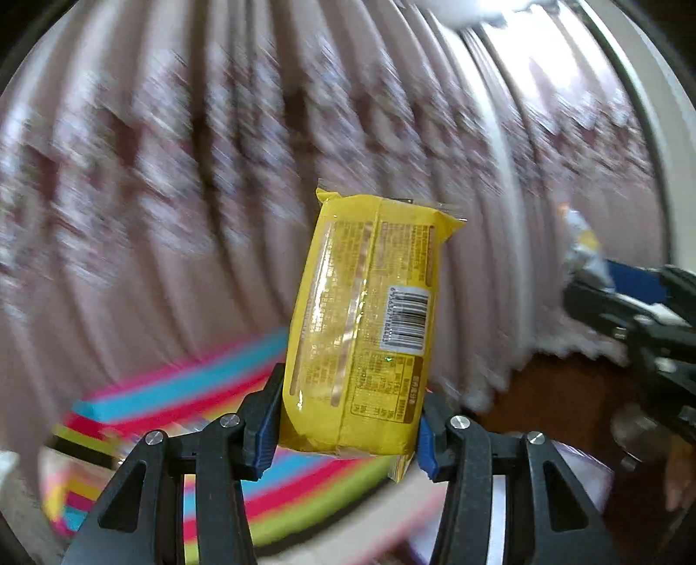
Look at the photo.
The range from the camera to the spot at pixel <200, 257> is 59.3 centimeters.
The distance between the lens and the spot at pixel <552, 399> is 98.0 centimeters.
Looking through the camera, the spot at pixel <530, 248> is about 123.4 centimeters away.
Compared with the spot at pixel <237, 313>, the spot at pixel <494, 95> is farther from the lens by 36.9 centimeters.
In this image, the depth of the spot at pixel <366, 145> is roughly 71.1 centimeters.
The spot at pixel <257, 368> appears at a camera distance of 69.6 centimeters.
